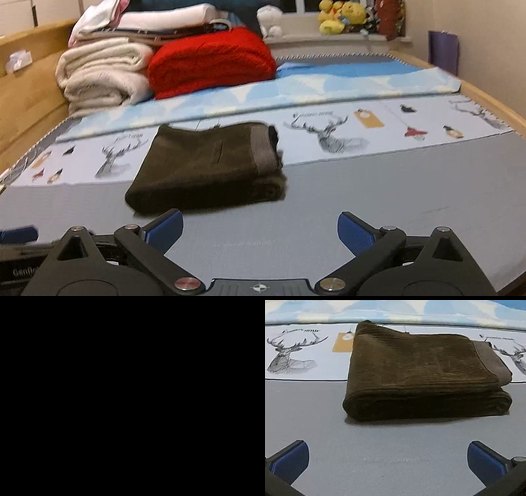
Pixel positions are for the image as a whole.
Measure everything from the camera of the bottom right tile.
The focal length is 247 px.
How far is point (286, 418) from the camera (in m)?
0.396
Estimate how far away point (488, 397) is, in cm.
40.7
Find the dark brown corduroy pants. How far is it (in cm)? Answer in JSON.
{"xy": [426, 377], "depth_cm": 41.1}
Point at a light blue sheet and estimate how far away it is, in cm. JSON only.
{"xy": [396, 311], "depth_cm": 84.6}
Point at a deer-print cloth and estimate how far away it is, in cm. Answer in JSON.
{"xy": [291, 354], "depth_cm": 58.0}
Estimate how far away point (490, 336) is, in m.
0.715
